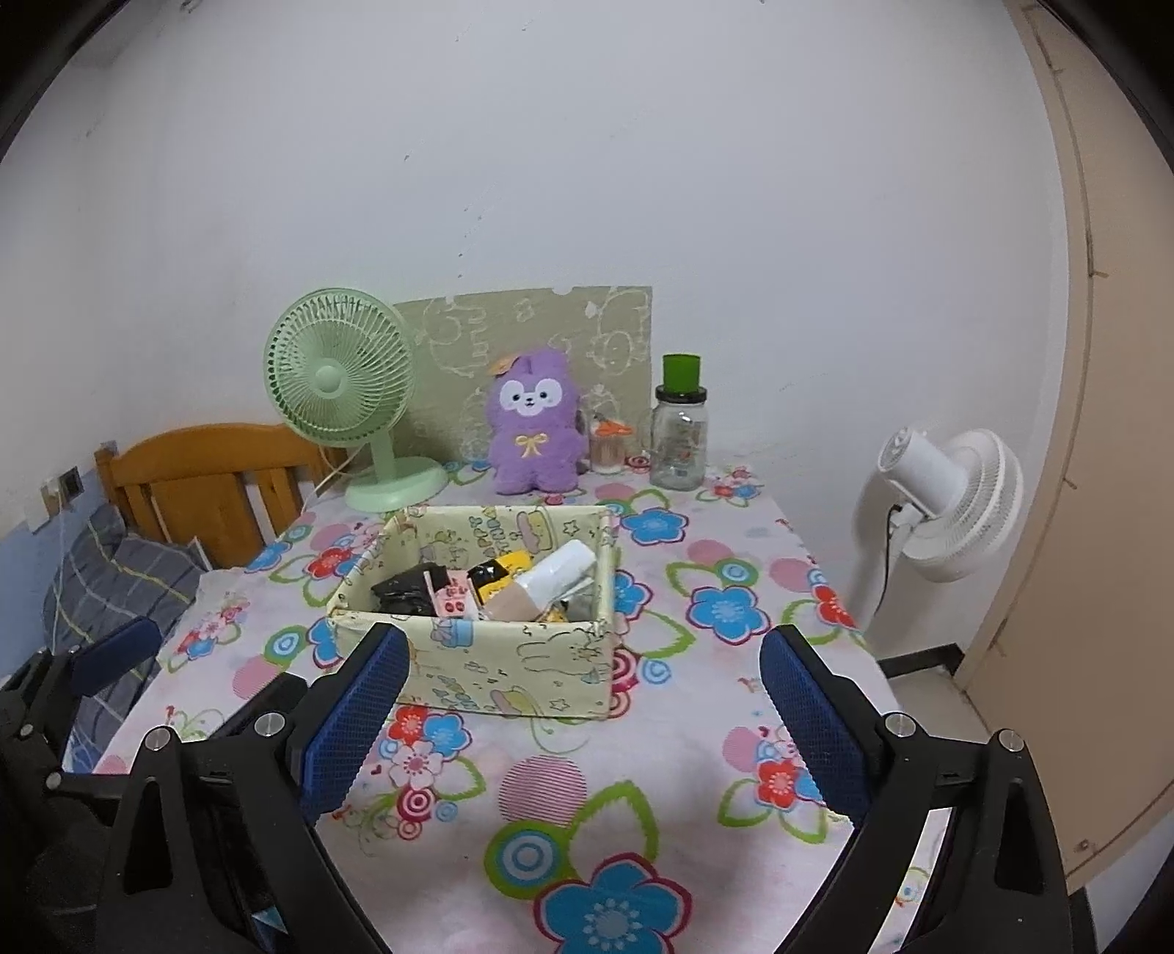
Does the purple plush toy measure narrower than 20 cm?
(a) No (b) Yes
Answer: b
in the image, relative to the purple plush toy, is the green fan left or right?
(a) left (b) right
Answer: a
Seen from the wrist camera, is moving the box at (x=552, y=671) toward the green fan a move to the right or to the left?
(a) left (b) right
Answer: a
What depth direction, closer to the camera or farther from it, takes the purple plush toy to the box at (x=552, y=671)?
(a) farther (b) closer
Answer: b
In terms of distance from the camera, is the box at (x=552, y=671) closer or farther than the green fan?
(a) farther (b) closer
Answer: b
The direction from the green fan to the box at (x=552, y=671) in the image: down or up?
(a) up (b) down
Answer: b
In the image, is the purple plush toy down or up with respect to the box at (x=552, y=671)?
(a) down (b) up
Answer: b
